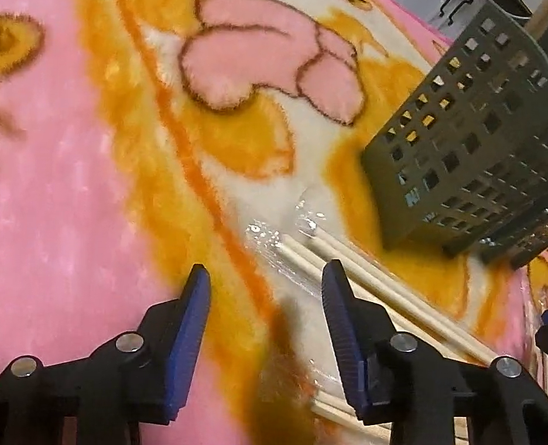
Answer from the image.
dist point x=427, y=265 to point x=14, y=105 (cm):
22.4
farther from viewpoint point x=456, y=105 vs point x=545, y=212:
point x=545, y=212
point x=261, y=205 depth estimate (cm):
15.5
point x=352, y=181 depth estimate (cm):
19.6
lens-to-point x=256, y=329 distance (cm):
12.8
